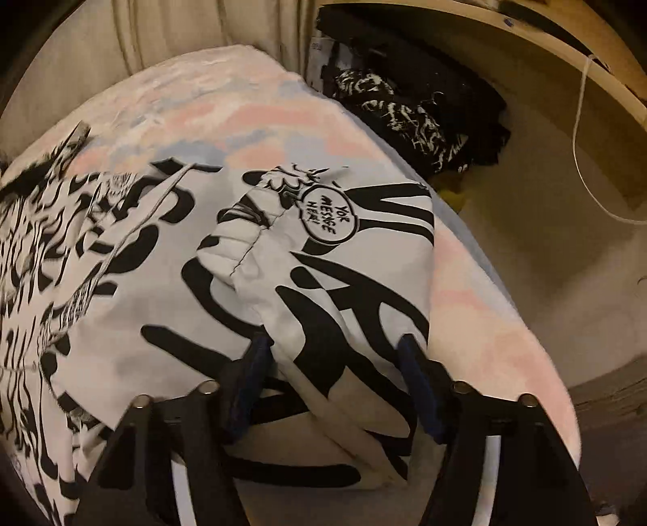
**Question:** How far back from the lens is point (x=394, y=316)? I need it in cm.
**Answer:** 13.1 cm.

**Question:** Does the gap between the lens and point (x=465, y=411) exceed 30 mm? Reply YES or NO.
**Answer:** YES.

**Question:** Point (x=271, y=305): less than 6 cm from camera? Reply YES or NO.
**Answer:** NO.

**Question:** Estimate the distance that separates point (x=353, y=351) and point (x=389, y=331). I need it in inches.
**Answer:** 0.9 in.

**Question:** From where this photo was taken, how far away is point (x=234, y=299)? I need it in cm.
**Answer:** 12.9 cm.

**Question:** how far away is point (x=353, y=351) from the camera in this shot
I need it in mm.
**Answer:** 118 mm.

